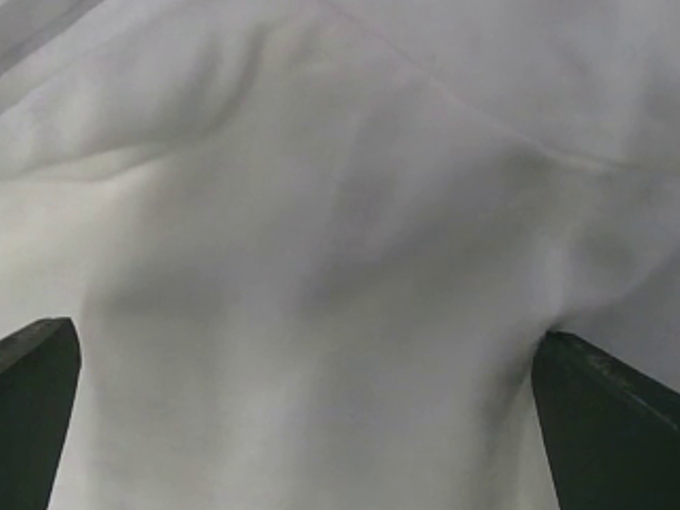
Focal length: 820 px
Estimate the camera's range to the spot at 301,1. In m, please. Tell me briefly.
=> The distance between the lens and the spot at 301,1 is 0.145 m.
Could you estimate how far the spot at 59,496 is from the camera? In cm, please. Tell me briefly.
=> Seen from the camera, the spot at 59,496 lies at a depth of 17.7 cm.
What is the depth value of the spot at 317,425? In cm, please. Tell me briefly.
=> From the viewpoint of this photo, the spot at 317,425 is 15.8 cm away.
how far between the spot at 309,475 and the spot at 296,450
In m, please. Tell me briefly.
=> Measured point to point, the spot at 309,475 and the spot at 296,450 are 0.006 m apart.
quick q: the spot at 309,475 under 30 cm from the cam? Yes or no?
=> yes
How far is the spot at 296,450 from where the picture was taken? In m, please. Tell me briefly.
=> The camera sees the spot at 296,450 at a depth of 0.160 m.
